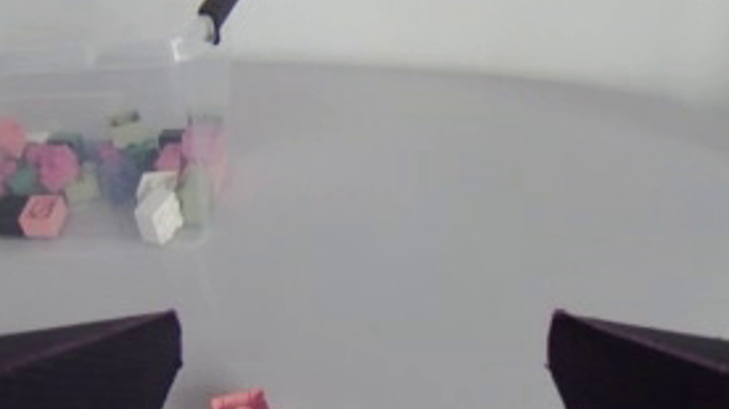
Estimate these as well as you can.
Operator: Is the point at (59, 75) set back farther from the camera than the point at (553, 48)?
Robot: Nope.
Operator: Checking: how far is the point at (83, 80) from my camera right now?
Robot: 13.8 inches.
Operator: Can you tell how far the point at (154, 228) is from the camera?
Robot: 17.5 inches.
Operator: distance from camera to the point at (516, 191)?
Robot: 20.5 inches.
Operator: What is the distance between the camera and the point at (209, 69)?
Robot: 16.9 inches.
Operator: What's the camera's distance to the point at (426, 17)?
Robot: 27.8 inches.
Operator: Measure the point at (154, 228) to the point at (59, 75), straight line.
Robot: 5.7 inches.
Operator: Distance between the point at (209, 69) and the point at (426, 17) please
Robot: 14.2 inches.
